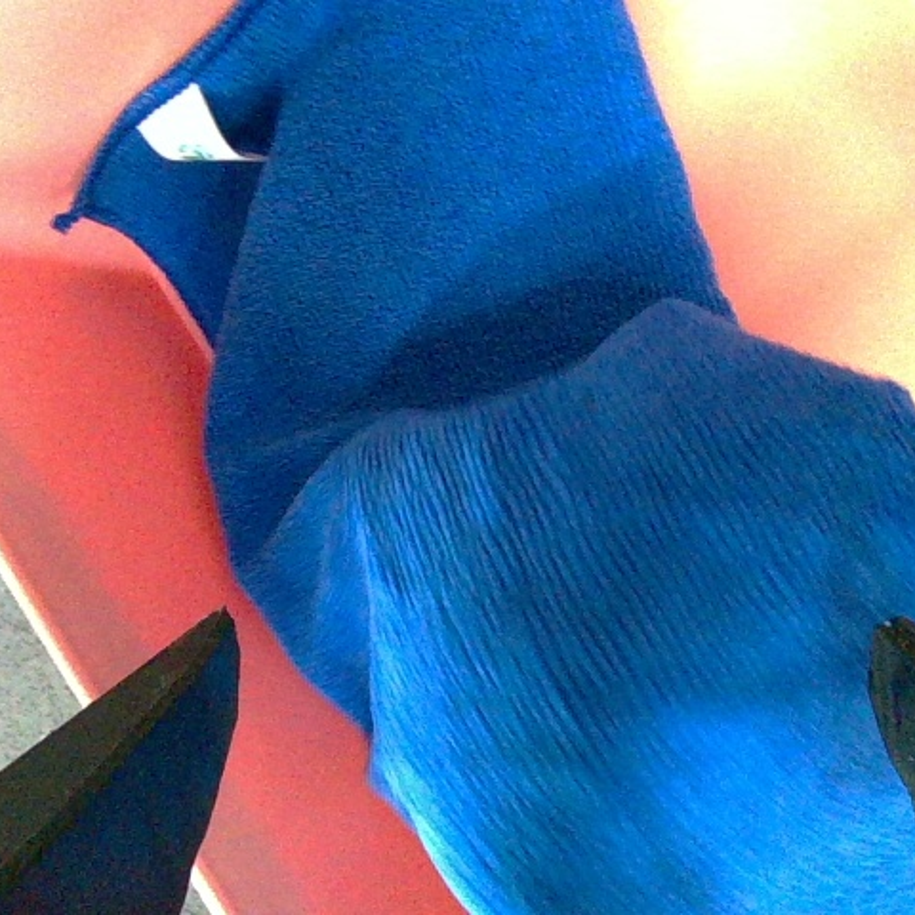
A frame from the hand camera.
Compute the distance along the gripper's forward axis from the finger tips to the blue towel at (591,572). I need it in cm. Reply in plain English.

Ignoring sideways offset, the blue towel at (591,572) is ahead of the fingertips along the gripper's axis by 1.5 cm.

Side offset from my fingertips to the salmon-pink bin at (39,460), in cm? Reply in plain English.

Seen from the wrist camera, the salmon-pink bin at (39,460) is offset from the fingertips by 10.3 cm to the left.

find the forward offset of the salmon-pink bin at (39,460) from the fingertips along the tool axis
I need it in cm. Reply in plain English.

Counting only the direction the gripper points, the salmon-pink bin at (39,460) is ahead of the jaw tips by 6.6 cm.

